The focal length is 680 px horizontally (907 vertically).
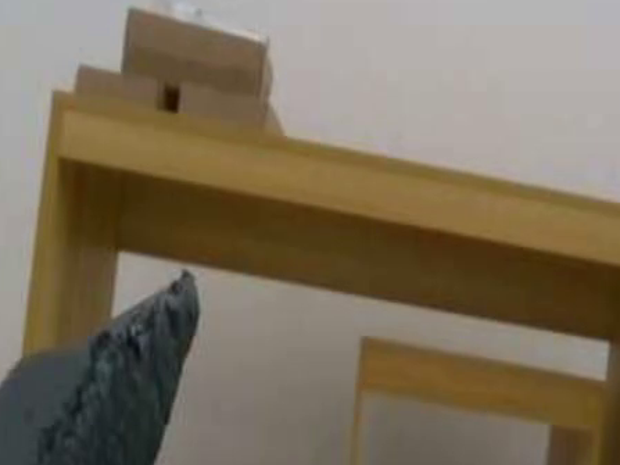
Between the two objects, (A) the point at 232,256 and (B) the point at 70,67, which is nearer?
(A) the point at 232,256

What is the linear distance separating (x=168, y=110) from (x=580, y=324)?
3.576 ft

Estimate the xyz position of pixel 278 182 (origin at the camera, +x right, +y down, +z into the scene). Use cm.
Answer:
(-6.0, -7.6, 143.2)

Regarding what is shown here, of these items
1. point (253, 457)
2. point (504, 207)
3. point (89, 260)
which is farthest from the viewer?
point (253, 457)

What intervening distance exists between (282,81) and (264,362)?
2.076ft

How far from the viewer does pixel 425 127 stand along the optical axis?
2031 mm

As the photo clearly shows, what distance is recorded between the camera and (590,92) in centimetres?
199.6

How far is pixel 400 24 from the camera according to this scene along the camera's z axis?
6.746 ft

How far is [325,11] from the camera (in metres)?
2.077

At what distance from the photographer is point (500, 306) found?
1698 millimetres

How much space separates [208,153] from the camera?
1.451m

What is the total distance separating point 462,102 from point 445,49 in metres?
0.131

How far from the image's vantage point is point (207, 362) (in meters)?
2.039

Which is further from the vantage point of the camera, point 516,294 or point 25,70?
point 25,70

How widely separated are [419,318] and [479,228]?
649mm

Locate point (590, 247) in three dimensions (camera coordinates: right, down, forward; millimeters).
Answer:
(601, 22, 1369)

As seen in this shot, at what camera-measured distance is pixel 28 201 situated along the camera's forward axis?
210.4 centimetres

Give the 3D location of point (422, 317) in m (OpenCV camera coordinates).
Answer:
(0.343, 0.193, 2.008)

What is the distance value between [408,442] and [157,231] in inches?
33.03

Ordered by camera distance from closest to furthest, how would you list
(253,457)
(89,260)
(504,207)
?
(504,207)
(89,260)
(253,457)

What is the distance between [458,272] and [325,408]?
54.8 cm

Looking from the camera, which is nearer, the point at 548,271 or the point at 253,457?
the point at 548,271

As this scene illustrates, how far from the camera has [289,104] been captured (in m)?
2.068
